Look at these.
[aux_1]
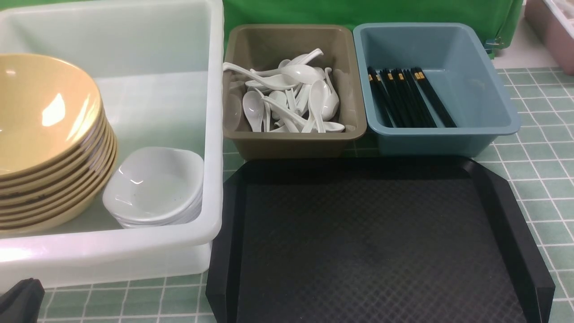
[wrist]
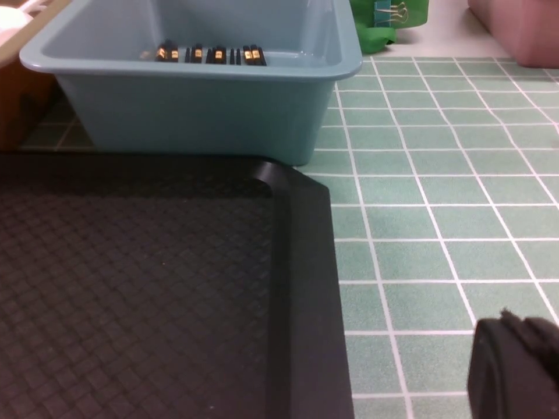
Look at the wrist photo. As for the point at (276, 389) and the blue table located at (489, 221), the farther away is the blue table located at (489, 221).
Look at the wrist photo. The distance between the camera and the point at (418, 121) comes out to 46.9 cm.
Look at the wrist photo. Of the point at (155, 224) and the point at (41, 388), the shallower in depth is the point at (41, 388).
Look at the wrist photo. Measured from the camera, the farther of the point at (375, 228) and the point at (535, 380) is the point at (375, 228).
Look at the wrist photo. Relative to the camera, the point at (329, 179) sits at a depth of 39.8 cm.
